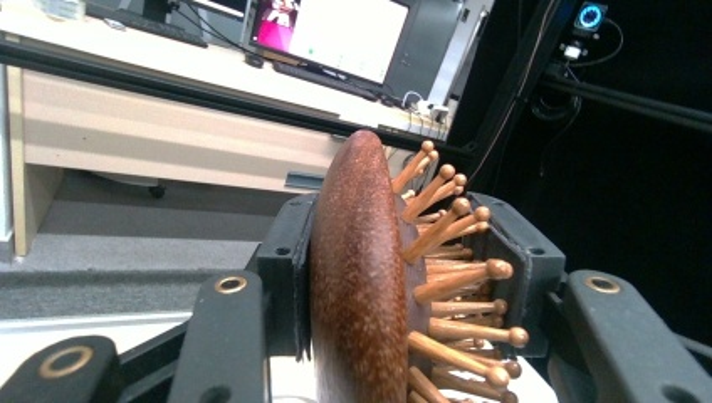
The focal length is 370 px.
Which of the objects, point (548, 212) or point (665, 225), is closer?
point (665, 225)

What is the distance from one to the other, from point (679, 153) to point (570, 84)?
0.36 metres

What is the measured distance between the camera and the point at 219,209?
5.790 ft

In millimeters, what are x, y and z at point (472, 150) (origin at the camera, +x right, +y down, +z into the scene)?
(411, -183, 1293)

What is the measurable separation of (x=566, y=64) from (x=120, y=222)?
1722mm

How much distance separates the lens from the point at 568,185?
1.22 m

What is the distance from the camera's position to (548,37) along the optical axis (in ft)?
3.73

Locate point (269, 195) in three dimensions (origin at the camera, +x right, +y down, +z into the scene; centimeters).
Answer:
(-49.5, -3.5, 206.5)

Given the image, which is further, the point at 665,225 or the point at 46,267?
the point at 46,267

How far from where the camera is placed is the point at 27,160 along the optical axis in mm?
1043

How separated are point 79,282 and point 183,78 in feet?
2.34

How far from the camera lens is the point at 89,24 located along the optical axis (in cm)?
99.7

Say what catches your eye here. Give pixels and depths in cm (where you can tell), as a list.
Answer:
- hairbrush [358, 277]: 6.8 cm
- ball-tipped wooden pins [457, 277]

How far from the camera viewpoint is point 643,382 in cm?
5.0

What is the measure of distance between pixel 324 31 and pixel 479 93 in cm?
70.0

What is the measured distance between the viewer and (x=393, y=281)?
0.07 meters

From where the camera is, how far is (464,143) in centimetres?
129.5

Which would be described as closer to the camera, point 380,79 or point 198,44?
point 198,44
